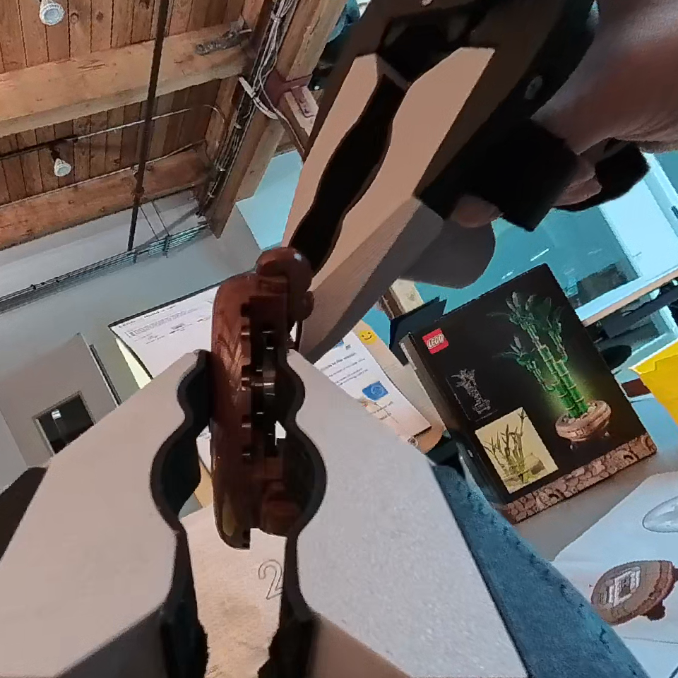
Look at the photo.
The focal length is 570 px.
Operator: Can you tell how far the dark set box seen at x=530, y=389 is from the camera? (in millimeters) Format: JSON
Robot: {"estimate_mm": 736}
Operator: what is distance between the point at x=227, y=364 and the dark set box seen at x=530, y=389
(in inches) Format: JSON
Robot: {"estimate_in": 25.9}
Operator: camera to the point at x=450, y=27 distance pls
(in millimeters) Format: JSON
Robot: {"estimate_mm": 182}
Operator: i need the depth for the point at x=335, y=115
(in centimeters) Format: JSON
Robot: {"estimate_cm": 21.1}
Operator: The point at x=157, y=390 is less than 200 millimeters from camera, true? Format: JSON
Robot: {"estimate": true}
